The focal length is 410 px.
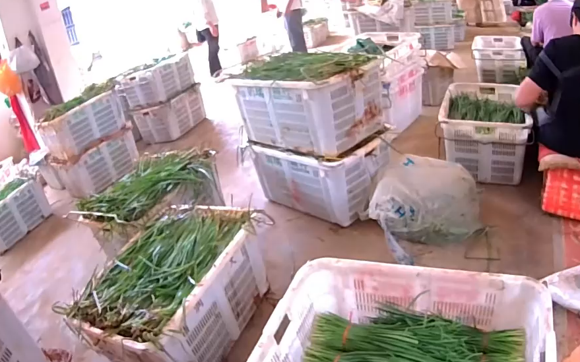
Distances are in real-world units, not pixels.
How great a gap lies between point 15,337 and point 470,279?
1.222 m

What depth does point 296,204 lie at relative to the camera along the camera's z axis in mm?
2019

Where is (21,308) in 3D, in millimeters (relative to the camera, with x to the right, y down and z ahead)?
(-1587, 679, 1897)

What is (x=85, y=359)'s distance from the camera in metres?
1.426

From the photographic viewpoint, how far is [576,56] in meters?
1.271

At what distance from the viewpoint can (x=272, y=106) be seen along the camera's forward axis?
1797 millimetres

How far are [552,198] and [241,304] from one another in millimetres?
1473

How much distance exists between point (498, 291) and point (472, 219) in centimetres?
76.0

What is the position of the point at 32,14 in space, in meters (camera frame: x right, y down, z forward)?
(-2.813, -1.913, 3.503)

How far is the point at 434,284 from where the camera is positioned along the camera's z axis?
3.302ft

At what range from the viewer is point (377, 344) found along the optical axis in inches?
39.87

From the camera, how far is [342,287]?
3.770ft

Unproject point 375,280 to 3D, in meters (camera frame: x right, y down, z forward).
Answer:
(0.240, 0.277, 1.089)

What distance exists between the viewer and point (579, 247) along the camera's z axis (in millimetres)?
1418

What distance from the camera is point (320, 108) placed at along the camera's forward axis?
1.582m
